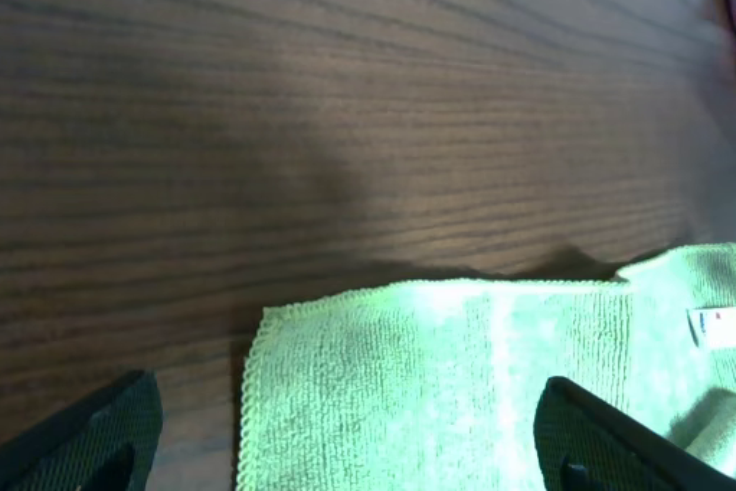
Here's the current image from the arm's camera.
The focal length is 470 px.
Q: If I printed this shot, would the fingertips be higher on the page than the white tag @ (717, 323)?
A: no
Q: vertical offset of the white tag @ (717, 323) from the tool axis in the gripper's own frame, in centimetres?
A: 8.4 down
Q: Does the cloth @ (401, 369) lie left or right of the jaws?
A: right
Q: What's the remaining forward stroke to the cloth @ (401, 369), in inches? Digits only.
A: 1.9
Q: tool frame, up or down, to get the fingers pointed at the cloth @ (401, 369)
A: down
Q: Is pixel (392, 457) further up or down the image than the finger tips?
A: down
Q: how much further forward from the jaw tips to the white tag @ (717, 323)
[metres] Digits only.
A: 0.136
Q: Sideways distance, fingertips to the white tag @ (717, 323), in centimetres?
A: 20.5 right
